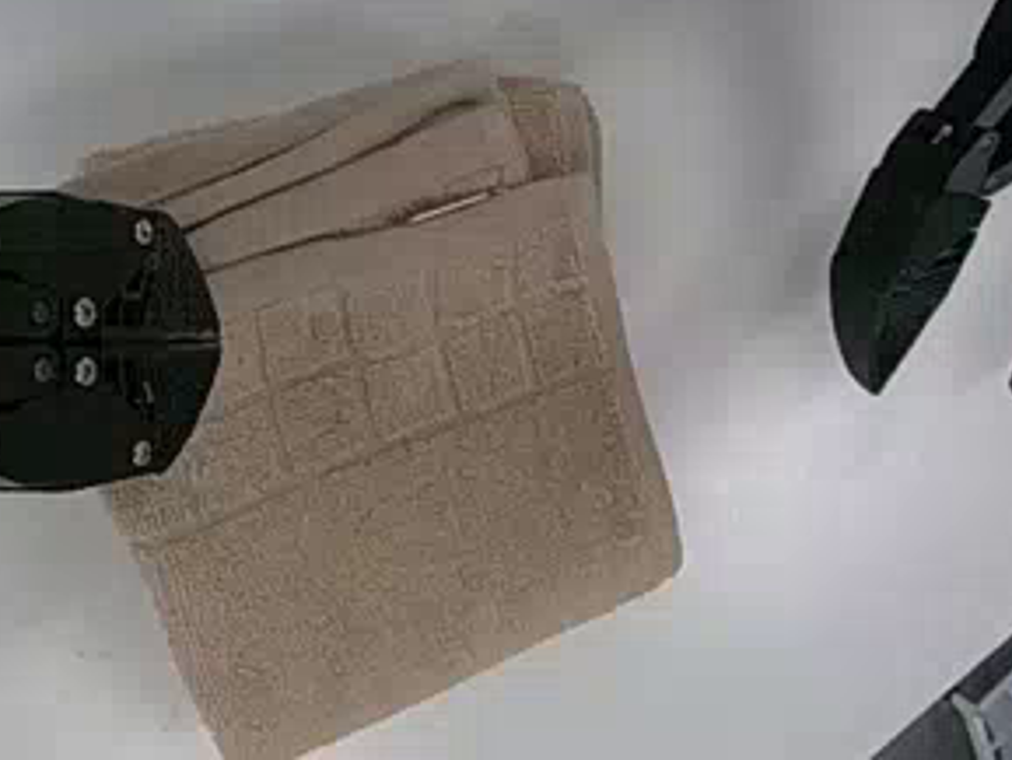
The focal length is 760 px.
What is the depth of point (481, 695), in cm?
31.9
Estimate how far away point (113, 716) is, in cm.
26.3
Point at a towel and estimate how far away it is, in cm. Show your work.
Position in the image: (407, 509)
Opposite edges: (300, 110), (447, 687)
Size in pixels = √((447 − 300)² + (687 − 110)²) = 595 px
Actual size ≈ 20.4 cm
Depth = focal length × actual size ÷ size in pixels = 760 × 20.4 ÷ 595 = 26.1 cm
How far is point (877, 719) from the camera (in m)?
0.411
